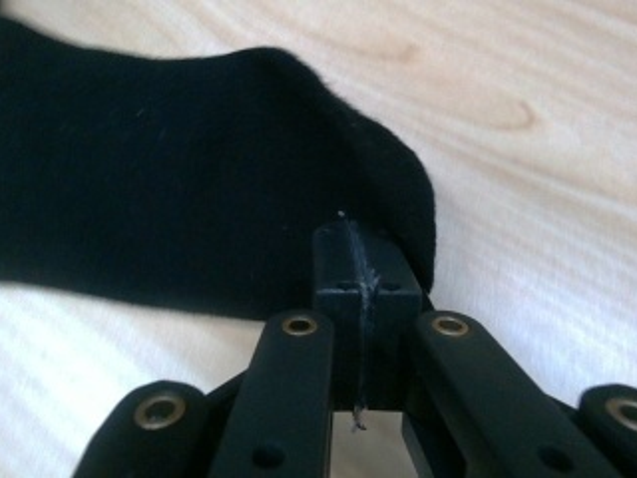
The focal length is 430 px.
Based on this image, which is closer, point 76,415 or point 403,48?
point 76,415

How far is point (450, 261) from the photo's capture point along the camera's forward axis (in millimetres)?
115

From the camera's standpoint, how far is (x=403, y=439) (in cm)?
8.2

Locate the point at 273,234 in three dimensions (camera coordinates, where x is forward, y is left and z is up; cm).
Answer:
(9.8, 1.0, 0.1)

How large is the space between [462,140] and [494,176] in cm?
1.4

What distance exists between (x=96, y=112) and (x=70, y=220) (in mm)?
35

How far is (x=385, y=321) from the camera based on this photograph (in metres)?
0.078

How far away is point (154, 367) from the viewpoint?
0.108 m

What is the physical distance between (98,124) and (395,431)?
105mm

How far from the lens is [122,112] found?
0.116 meters

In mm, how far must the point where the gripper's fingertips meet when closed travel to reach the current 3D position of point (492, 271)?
40

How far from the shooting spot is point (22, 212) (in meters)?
0.102

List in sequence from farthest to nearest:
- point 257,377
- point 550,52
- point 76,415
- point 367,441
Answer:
point 550,52, point 76,415, point 367,441, point 257,377

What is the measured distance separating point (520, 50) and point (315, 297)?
0.114 meters

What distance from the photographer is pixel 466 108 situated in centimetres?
13.2

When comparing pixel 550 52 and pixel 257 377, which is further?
pixel 550 52

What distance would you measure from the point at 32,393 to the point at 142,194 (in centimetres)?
5.8

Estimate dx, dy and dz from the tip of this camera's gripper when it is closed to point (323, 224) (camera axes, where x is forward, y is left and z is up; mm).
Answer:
(-12, 4, 10)

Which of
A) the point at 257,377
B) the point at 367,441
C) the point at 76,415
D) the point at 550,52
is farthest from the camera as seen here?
the point at 550,52

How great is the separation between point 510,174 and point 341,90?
5.6 centimetres

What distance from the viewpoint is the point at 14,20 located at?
0.460 ft

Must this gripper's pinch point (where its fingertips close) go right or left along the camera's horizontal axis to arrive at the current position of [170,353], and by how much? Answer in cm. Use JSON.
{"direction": "left", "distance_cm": 4.3}

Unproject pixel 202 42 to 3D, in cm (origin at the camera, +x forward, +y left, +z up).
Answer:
(14.3, 3.9, 6.6)

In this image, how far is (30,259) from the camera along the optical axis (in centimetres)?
10.3

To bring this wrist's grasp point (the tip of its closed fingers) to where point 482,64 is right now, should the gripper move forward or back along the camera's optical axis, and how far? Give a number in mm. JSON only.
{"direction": "forward", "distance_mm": 25}

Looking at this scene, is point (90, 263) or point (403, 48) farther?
point (403, 48)

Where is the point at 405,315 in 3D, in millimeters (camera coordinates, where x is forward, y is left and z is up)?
(78, -15, -14)
